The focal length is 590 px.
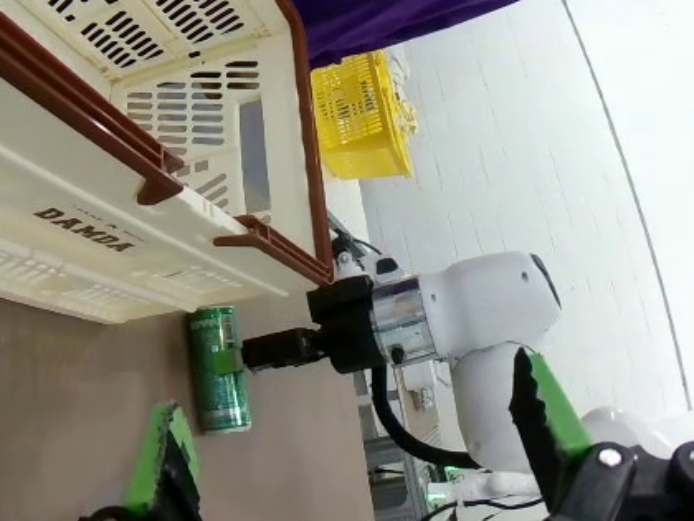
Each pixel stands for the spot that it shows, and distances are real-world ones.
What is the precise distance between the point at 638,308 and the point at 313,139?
146.43 inches

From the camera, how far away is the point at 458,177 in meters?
4.348

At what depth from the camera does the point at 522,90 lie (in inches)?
166.27

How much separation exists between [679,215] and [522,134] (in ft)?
4.225

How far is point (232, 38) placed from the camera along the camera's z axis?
521mm

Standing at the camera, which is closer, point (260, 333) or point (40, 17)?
point (40, 17)

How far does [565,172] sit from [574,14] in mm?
1326

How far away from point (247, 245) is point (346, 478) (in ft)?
2.598

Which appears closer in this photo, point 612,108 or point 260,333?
point 260,333

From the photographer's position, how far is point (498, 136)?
4.262 metres

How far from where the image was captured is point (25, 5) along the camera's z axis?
15.81 inches

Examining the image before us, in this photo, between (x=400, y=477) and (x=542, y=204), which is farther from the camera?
(x=542, y=204)

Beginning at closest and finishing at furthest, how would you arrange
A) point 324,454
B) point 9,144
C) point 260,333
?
point 9,144 < point 260,333 < point 324,454

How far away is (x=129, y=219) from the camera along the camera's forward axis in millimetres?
256

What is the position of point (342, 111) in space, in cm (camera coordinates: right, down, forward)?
(-1.2, -35.4, 138.7)

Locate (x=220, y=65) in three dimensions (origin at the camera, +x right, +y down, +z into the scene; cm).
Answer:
(-11.8, -17.9, 52.3)

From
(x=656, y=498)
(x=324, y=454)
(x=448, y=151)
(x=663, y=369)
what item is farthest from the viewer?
(x=448, y=151)

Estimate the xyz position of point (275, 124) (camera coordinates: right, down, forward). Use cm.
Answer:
(-6.2, -11.4, 49.3)

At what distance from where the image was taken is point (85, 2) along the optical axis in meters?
0.441

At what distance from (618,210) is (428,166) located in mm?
1468

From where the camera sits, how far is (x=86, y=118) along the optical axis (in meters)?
0.179

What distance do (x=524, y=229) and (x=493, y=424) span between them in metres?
3.734

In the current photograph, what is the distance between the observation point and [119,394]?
46.4 cm
